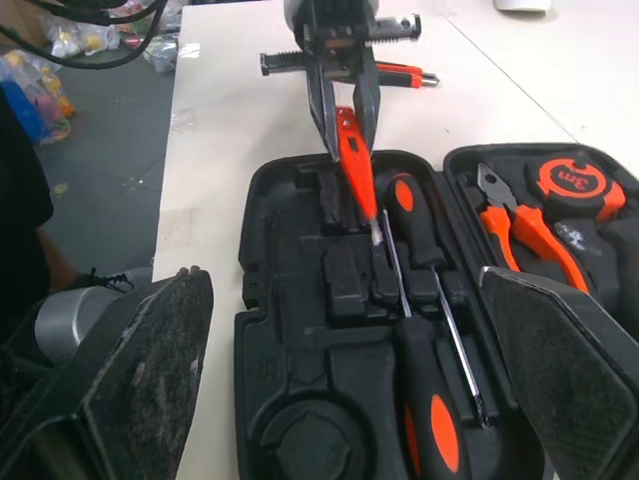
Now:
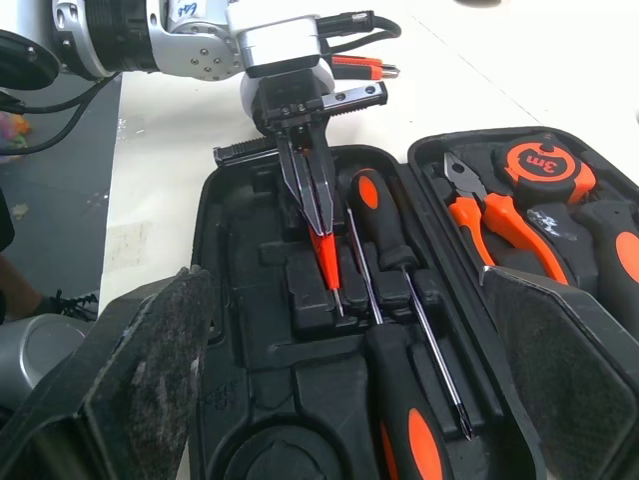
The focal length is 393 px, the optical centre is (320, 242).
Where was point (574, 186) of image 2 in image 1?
[603, 203]
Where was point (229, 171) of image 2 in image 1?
[274, 168]
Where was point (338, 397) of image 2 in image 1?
[367, 379]
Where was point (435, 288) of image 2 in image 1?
[462, 289]
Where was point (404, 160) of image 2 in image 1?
[440, 168]
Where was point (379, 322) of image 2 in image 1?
[408, 316]
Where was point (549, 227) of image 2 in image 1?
[575, 241]
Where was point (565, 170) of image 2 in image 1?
[596, 188]
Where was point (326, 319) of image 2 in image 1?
[359, 309]
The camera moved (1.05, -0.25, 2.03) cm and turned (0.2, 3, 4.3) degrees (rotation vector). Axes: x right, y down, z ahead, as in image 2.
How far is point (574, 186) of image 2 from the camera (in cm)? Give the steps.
Match in image 1: (603, 203)
Lens distortion: small
With the camera's turn undone = (603, 203) rotated by (-0.2, -3, -4.3) degrees = (569, 186)
Shift in x = 569 - 574 = -5 px, too small to triangulate
Estimated depth ≈ 26.5 cm
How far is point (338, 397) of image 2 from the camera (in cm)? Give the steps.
Match in image 1: (367, 379)
Lens distortion: small
With the camera's turn undone = (367, 379) rotated by (-0.2, -3, -4.3) degrees = (356, 377)
Shift in y = 377 - 397 = -20 px
Pixels from centre = 377 - 242 = 135 px
Depth = (focal length · move down - pixels from centre · move ahead) / shift = (393 · (-0.25) - 135 · 2.03) / (-20) = (-98.25 - 274.05) / (-20) = -372.3 / (-20) = 18.6 cm
